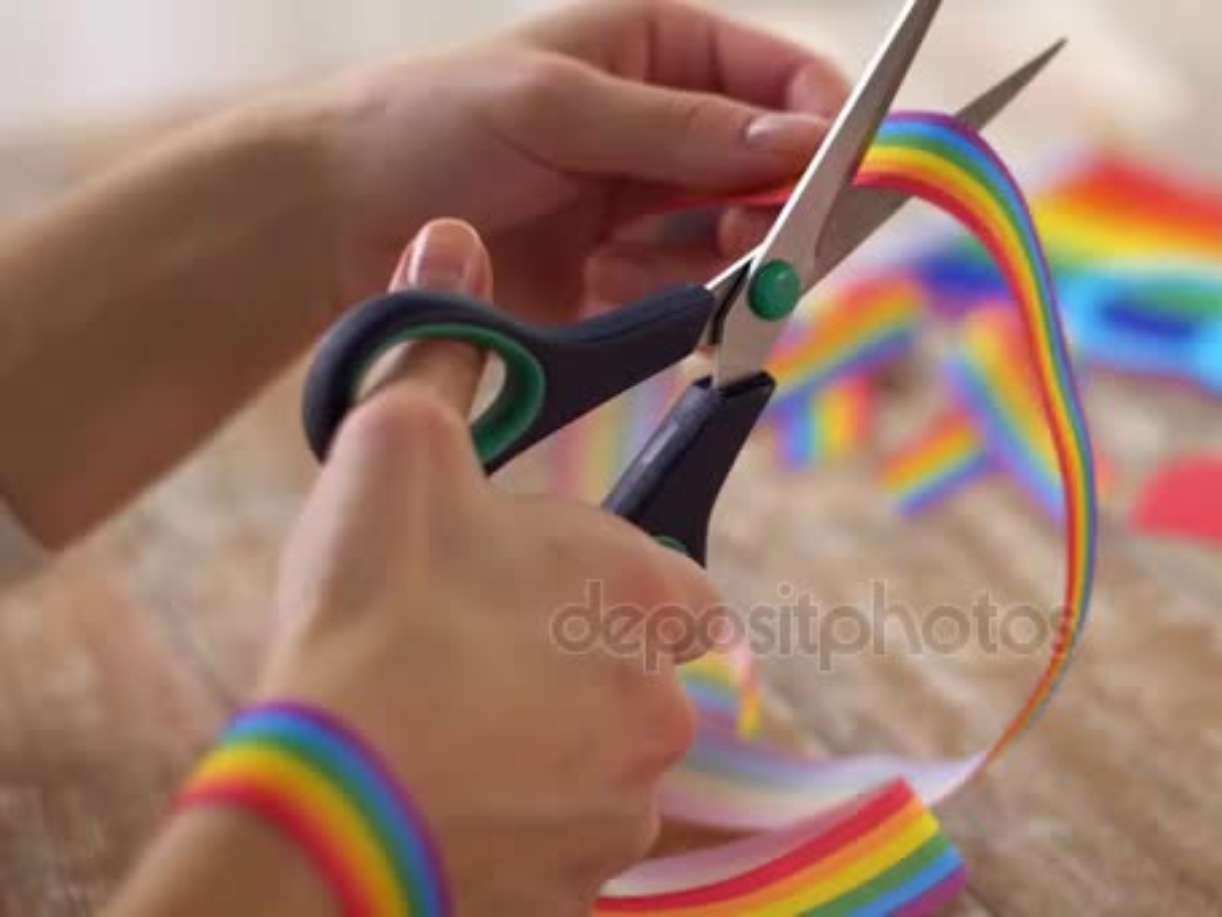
The image puts the scissor handle at (523,352) at a depth of 56.6 cm.
The estimated depth of the scissor blade at (891,202) from the camera is 64.7 cm.
From the lens, the spot at pixel (1124,341) is about 88.0 cm away.
In terms of distance to the camera, between the spot at pixel (1172,197) and the spot at pixel (202,693) the larger belongs to the spot at pixel (1172,197).
